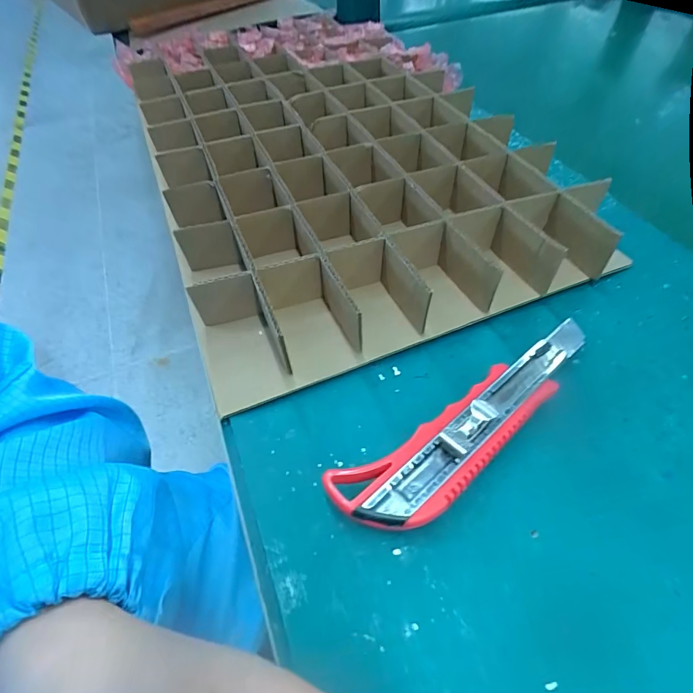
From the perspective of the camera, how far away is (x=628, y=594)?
0.615 feet

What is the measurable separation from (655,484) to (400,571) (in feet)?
0.456

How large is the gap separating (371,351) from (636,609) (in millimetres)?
177

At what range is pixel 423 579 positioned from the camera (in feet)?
0.637

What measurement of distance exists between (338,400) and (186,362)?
3.413 feet

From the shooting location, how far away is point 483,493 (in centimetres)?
21.3

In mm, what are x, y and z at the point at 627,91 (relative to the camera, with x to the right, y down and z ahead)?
(631, -573, 945)

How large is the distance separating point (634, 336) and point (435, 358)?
12.9cm

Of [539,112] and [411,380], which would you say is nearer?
[411,380]

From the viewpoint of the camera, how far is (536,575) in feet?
0.632

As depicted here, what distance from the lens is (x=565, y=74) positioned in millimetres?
957

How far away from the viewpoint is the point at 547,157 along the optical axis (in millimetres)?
348

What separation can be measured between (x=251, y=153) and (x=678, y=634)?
1.393 feet

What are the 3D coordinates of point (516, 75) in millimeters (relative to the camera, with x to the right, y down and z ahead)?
(377, -601, 934)

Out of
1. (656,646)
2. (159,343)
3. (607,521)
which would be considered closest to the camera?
(656,646)

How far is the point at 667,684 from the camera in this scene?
0.168m

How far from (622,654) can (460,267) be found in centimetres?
21.4

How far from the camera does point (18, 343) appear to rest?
0.916ft

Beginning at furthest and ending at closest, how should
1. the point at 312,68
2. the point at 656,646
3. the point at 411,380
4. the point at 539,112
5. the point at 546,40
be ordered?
the point at 539,112, the point at 546,40, the point at 312,68, the point at 411,380, the point at 656,646

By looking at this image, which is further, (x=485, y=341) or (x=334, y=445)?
(x=485, y=341)

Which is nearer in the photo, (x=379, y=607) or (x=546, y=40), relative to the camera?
(x=379, y=607)

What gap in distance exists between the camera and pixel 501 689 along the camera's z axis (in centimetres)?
16.9

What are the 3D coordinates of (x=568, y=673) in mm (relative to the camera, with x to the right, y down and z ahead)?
(90, 133, 171)
